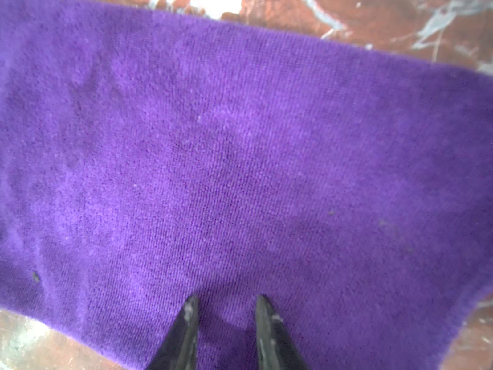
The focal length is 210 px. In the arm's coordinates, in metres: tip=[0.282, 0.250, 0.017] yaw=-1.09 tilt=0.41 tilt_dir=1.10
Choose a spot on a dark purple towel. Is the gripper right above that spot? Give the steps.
Dark purple towel: pixel (165, 157)
Spot straight below the gripper: (221, 305)
Gap right in the picture ≈ -0.024 m
Gap up in the picture ≈ 0.061 m
Picture right, in the arm's axes = (cos(yaw), sin(yaw)) = (cos(-1.09), sin(-1.09)) = (0.462, -0.887)
Picture up, in the arm's axes = (-sin(yaw), cos(yaw)) = (0.887, 0.462)
Move = gap right × picture right + gap up × picture up = -0.024 × (0.462, -0.887) + 0.061 × (0.887, 0.462) = (0.043, 0.049) m
Goal = tip + move = (0.282, 0.250) + (0.043, 0.049) = (0.325, 0.299) m
Length of the move = √(0.043² + 0.049²) = 0.065 m
Lined up (within 0.02 m)? 0.065 ≥ 0.02, so no
